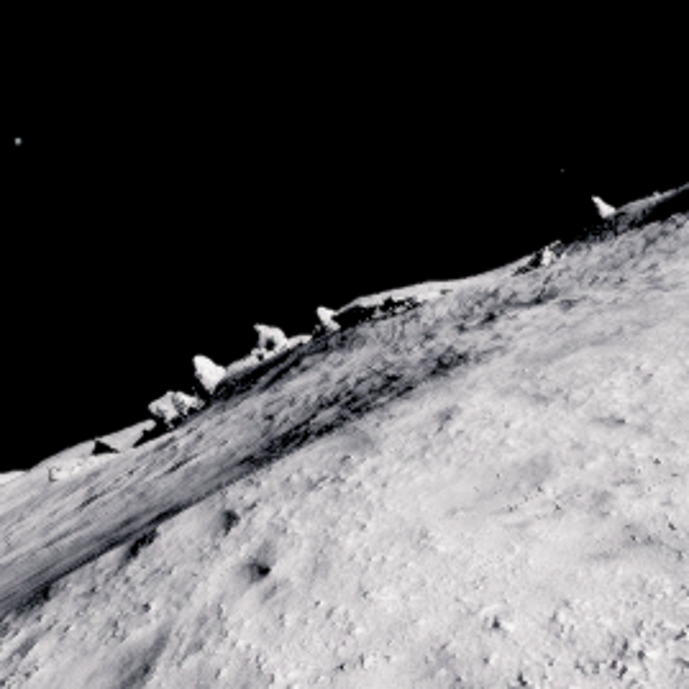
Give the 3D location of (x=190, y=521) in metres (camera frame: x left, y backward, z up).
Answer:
(1.72, -8.78, -1.99)

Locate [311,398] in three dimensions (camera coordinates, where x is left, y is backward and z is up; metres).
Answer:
(1.06, -23.07, -1.64)

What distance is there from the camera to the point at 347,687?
5326 millimetres

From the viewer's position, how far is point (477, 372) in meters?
13.2

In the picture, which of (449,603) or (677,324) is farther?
(677,324)

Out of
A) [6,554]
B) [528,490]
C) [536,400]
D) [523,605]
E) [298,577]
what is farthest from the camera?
[6,554]

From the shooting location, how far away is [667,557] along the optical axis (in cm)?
606

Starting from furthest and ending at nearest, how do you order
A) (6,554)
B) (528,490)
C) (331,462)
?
1. (6,554)
2. (331,462)
3. (528,490)

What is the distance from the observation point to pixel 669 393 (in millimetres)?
9397

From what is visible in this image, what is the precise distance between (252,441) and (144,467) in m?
6.37

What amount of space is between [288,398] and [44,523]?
27.5 feet

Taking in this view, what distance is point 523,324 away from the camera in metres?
20.0

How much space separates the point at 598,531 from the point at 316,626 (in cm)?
234

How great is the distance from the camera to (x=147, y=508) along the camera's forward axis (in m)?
15.3

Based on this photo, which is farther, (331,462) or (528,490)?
(331,462)

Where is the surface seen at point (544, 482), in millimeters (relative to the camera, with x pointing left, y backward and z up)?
(-1791, -7752, -1323)

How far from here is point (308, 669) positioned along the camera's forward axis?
5.63 metres

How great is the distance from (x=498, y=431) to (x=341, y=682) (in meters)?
4.52

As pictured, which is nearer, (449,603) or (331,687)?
(331,687)

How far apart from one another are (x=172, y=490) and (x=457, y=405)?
8.14 m

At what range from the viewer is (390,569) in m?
6.64

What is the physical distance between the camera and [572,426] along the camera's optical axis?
906cm

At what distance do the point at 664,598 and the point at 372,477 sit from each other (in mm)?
3685
